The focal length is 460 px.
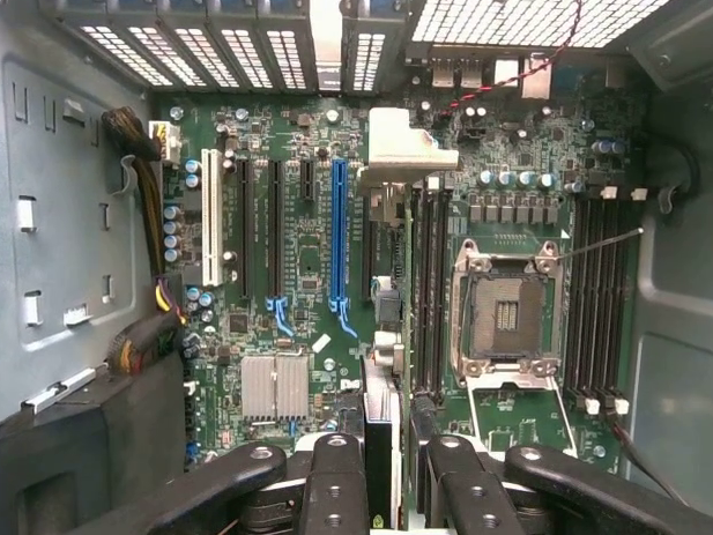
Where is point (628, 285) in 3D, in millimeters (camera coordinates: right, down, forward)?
(189, 13, 314)

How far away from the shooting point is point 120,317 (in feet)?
0.844

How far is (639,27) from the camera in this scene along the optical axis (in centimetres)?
23.5

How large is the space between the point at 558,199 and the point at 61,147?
0.947ft

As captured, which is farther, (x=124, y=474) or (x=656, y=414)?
(x=656, y=414)

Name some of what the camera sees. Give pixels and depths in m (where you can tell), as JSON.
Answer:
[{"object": "empty square processor socket", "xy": [503, 314], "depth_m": 0.310}, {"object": "gpu", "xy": [380, 448]}]

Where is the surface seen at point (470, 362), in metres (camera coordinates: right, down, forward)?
(0.078, 0.065, 0.309)

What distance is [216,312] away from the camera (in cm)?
30.3

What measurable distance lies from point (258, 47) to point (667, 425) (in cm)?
32.7

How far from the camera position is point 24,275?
181mm

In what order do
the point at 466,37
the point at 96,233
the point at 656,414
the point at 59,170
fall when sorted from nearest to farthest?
the point at 59,170 < the point at 96,233 < the point at 466,37 < the point at 656,414

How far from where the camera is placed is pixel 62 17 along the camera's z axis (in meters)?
0.191

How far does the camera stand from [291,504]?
96mm

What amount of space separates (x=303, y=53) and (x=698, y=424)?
0.990ft

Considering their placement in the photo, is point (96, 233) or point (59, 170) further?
point (96, 233)

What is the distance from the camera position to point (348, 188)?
300mm

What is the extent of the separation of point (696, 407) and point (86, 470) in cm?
32.1

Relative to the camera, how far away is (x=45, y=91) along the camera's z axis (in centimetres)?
19.3
